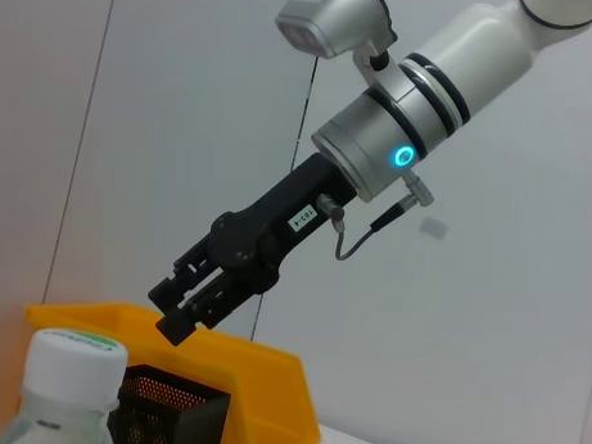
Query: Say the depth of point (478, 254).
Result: Point (478, 254) sits 94.7 cm from the camera.
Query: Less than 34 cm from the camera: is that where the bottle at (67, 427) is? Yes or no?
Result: yes
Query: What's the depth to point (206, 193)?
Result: Point (206, 193) has a depth from the camera of 86.1 cm.
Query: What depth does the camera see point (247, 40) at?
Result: The estimated depth of point (247, 40) from the camera is 87.4 cm.
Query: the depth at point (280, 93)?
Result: From the lens, point (280, 93) is about 97.2 cm away.
